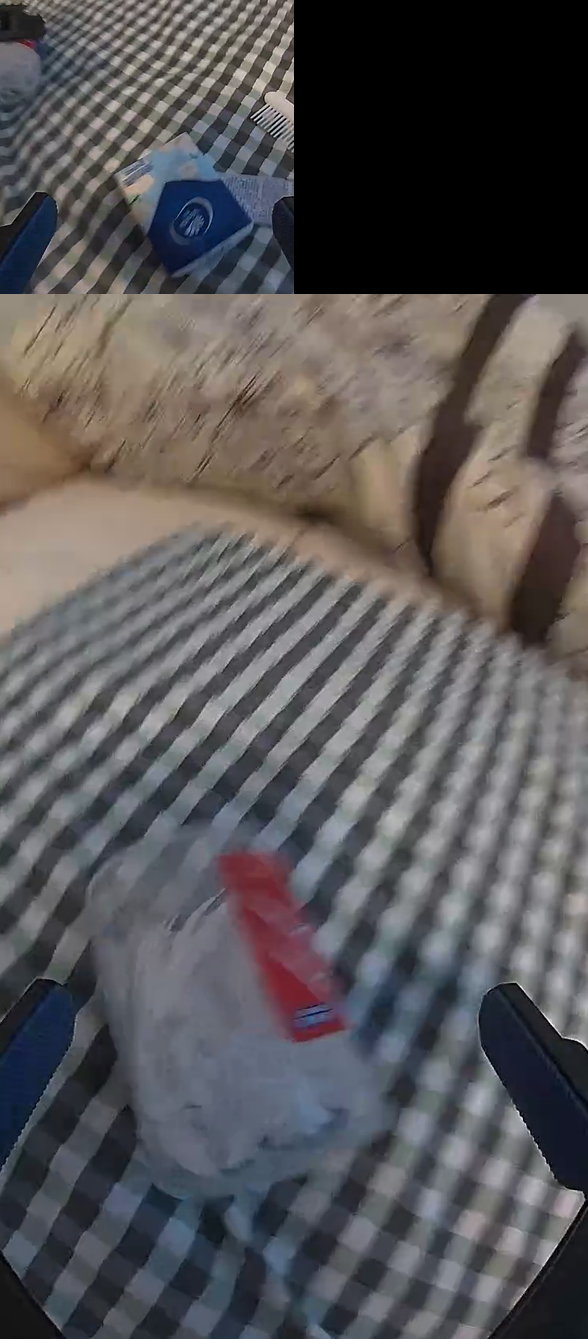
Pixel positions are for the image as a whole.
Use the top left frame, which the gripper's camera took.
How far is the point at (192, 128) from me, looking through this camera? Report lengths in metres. about 0.210 m
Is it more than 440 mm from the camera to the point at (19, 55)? no
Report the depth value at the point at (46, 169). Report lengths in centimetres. about 21.9 cm
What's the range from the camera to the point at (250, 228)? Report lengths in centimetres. about 14.5 cm
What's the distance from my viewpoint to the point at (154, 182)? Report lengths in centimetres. about 16.9 cm
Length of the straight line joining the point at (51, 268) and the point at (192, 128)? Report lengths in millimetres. about 139 mm
